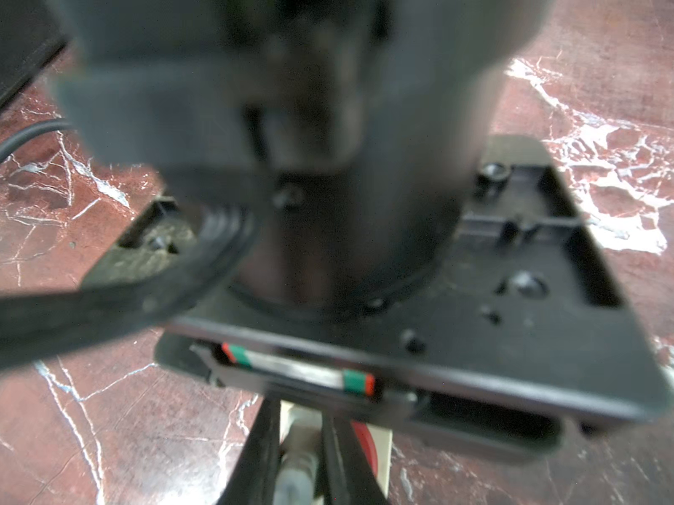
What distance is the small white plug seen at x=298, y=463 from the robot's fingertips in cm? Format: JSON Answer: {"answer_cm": 3.0}
